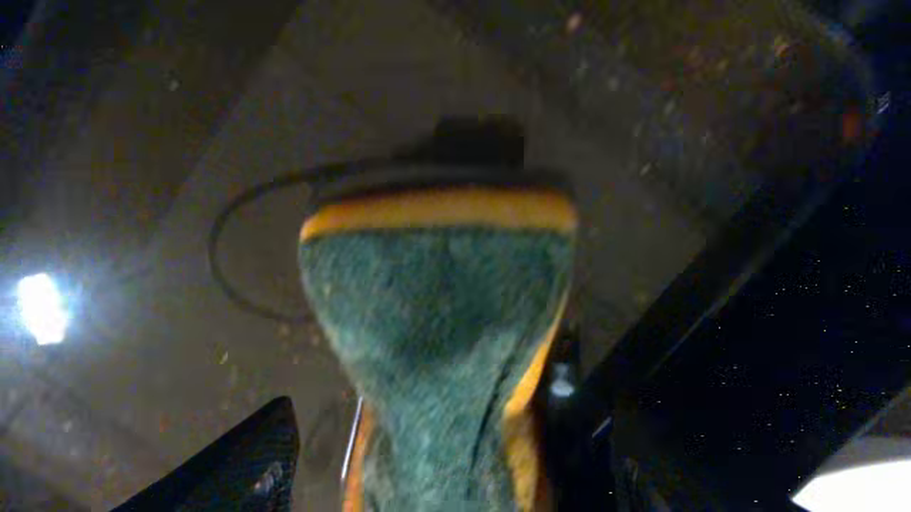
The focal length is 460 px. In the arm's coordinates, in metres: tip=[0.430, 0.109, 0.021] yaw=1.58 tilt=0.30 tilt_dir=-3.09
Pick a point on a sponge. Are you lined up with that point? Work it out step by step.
Sponge: pixel (433, 342)
Going straight down, the gripper lands at: (452, 420)
Error right in the image ≈ -0.003 m
Error up in the image ≈ 0.019 m
Image right, in the arm's axes = (cos(yaw), sin(yaw)) = (cos(1.58), sin(1.58)) = (-0.009, 1.000)
Image up, in the arm's axes = (-sin(yaw), cos(yaw)) = (-1.000, -0.009)
Move = error right × image right + error up × image up = -0.003 × (-0.009, 1.000) + 0.019 × (-1.000, -0.009) = (-0.019, -0.003) m
New position = tip + move = (0.430, 0.109) + (-0.019, -0.003) = (0.411, 0.106) m
Distance to move = √((-0.019)² + (-0.003)²) = 0.019 m
Lined up (within 0.02 m)? 0.019 < 0.02, so yes
